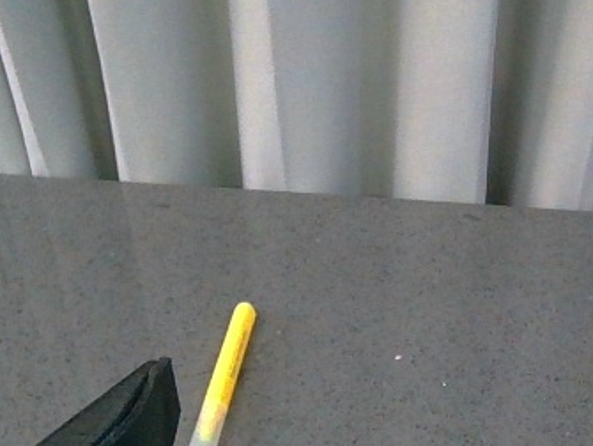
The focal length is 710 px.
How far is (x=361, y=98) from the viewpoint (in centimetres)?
65.6

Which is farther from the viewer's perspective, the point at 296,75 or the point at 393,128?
the point at 393,128

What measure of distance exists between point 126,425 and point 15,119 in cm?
66.5

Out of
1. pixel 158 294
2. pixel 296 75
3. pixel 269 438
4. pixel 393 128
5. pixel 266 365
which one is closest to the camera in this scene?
pixel 269 438

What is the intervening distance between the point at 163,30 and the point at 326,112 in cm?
15.6

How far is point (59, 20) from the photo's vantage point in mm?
662

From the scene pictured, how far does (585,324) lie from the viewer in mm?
498

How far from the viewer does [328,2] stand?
59.3 centimetres

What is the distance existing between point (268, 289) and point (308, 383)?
11.0 cm

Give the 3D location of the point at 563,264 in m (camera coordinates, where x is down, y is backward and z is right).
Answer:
(0.035, -0.571, 0.224)

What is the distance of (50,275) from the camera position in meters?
0.58

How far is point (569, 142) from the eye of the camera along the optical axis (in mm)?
618

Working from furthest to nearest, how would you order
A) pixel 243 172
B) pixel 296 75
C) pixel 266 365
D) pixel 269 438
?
1. pixel 243 172
2. pixel 296 75
3. pixel 266 365
4. pixel 269 438

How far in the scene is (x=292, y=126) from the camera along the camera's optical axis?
64.6 cm

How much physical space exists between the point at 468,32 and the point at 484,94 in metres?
0.06

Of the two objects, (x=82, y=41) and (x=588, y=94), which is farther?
(x=82, y=41)

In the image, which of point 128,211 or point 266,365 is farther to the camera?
point 128,211

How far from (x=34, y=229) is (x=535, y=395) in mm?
444

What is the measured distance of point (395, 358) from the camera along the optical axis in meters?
0.48

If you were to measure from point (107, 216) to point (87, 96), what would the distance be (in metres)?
0.13

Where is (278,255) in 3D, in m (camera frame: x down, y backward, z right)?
(0.027, -0.595, -0.013)

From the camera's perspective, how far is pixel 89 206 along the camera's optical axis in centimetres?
67.8

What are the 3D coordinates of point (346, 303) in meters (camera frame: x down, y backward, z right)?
(0.061, -0.533, 0.038)
